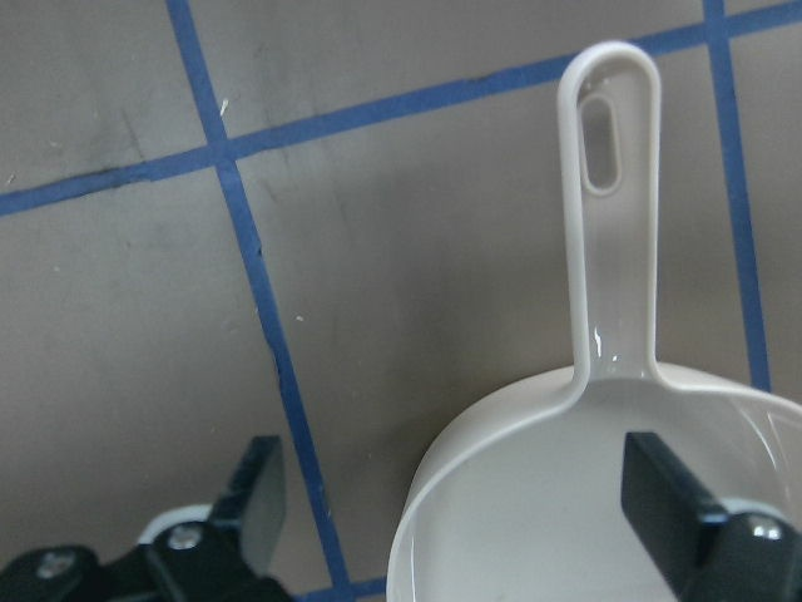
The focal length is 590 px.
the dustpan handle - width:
4 centimeters
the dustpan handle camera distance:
28 centimeters
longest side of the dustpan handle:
16 centimeters
